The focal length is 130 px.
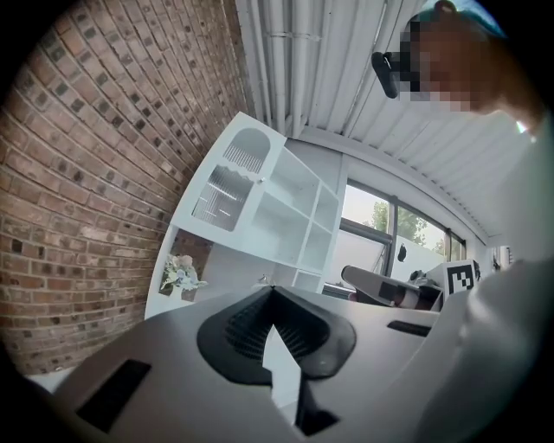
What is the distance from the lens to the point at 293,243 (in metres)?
0.86

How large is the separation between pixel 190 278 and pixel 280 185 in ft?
2.80

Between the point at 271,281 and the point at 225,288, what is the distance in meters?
0.53

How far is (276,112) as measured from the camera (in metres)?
1.02

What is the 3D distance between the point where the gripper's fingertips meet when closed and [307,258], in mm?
987

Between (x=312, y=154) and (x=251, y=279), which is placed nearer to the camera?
(x=251, y=279)

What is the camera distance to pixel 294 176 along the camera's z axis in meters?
0.96

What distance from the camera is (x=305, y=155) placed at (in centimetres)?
147.7

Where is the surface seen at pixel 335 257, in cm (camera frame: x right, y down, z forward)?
(75.5, 46.5, 153.1)

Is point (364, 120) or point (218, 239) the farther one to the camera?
point (364, 120)

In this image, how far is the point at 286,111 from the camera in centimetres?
125.1

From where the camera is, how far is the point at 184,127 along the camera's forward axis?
20.56 inches

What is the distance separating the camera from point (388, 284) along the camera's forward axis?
0.391ft

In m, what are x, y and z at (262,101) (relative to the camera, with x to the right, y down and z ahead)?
(-0.125, -1.165, 1.009)

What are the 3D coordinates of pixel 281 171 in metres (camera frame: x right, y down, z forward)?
(0.047, -0.371, 0.950)

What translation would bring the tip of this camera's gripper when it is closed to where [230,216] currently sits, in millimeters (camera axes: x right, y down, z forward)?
(-213, -72, 468)

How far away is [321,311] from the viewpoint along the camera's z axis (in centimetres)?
6.6

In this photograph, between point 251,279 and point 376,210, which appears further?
point 376,210

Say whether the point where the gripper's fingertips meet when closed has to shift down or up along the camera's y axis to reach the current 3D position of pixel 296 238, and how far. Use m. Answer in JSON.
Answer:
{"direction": "down", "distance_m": 0.064}

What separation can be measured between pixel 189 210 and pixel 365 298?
574mm

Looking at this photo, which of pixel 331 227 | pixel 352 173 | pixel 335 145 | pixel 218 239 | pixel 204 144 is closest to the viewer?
pixel 218 239

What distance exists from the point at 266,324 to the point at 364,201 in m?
2.10

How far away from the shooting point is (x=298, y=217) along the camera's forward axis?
867mm

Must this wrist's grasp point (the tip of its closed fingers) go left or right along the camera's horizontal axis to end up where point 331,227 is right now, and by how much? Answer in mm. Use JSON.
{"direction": "right", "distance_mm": 434}

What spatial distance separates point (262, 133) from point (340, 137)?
1325mm

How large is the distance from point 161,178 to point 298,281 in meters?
1.17

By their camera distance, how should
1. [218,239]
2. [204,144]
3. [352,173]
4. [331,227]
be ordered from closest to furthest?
[218,239], [204,144], [331,227], [352,173]
